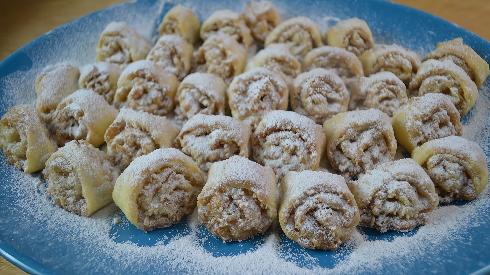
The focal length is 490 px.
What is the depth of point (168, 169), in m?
0.235
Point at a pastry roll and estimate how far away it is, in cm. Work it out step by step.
Pixel: (395, 195)
Opposite edges: (355, 200), (435, 192)
Size in the image = √((435 − 355)² + (200 − 192)²) = 80 px
Physical size ≈ 3.7 cm
Depth = focal length × physical size / size in the image = 490 × 3.7 / 80 = 22.7 cm
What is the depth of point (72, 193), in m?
0.240
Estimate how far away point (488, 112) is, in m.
0.274
